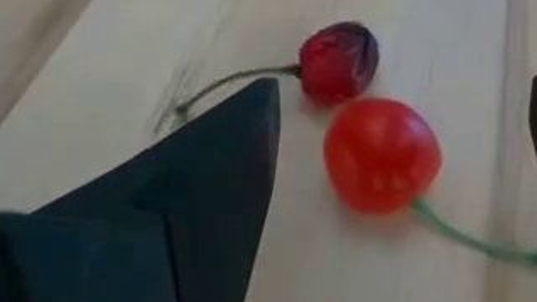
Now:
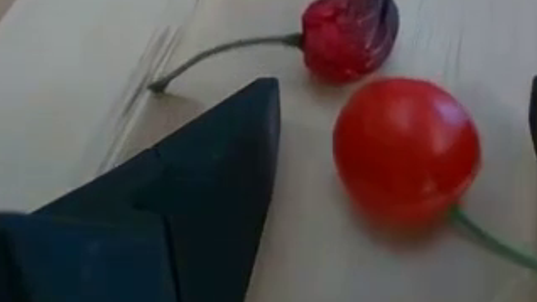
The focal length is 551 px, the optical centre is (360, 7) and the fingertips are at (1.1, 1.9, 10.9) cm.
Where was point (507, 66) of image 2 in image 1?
[469, 89]
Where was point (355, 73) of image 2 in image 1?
[342, 96]
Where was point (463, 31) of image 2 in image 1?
[433, 61]
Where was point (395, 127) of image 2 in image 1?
[373, 138]
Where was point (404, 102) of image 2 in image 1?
[381, 118]
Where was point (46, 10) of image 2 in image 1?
[89, 46]
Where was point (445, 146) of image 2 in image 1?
[412, 153]
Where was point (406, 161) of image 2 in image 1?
[381, 165]
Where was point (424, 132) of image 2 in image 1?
[397, 142]
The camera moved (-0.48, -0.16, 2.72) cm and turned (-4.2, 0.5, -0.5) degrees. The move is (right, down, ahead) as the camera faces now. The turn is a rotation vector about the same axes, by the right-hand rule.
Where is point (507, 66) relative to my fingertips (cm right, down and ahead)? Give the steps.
Match in image 1: (469, 89)
Lens distortion: small
Corrected for the turn = (469, 89) rotated by (4.2, -0.5, 0.5) degrees = (463, 49)
Shift in x = 463 − 507 = -44 px
Pixels from centre = 463 − 360 = 103 px
Depth = (focal length × move right − pixels from centre × move ahead) ÷ shift = (551 × (-0.48) − 103 × 2.72) ÷ (-44) = (-264.48 − 280.16) ÷ (-44) = -544.64 ÷ (-44) = 12.4 cm
Right of the camera = (x − centre x) × depth ÷ focal length = (507 − 360) × 12.4 ÷ 551 = 3.3 cm
Down from the camera = (y − centre y) × depth ÷ focal length = (66 − 7) × 12.4 ÷ 551 = 1.3 cm
From the fingertips = (right, down, depth) − fingertips = (3.3, 1.3, 12.4) − (1.1, 1.9, 10.9) = (2.2, -0.6, 1.5) cm
Between the fingers? no
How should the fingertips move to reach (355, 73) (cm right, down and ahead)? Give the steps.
Match in image 1: (342, 96)
Lens distortion: small
Corrected for the turn = (342, 96) rotated by (4.2, -0.5, 0.5) degrees = (337, 55)
Shift in x = 337 − 355 = -18 px
Pixels from centre = 337 − 360 = -23 px
Depth = (focal length × move right − pixels from centre × move ahead) ÷ shift = (551 × (-0.48) − (-23) × 2.72) ÷ (-18) = (-264.48 − (-62.56)) ÷ (-18) = -201.92 ÷ (-18) = 11.2 cm
Right of the camera = (x − centre x) × depth ÷ focal length = (355 − 360) × 11.2 ÷ 551 = -0.1 cm
Down from the camera = (y − centre y) × depth ÷ focal length = (73 − 7) × 11.2 ÷ 551 = 1.3 cm
From the fingertips = (right, down, depth) − fingertips = (-0.1, 1.3, 11.2) − (1.1, 1.9, 10.9) = (-1.2, -0.6, 0.3) cm
Between the fingers? yes
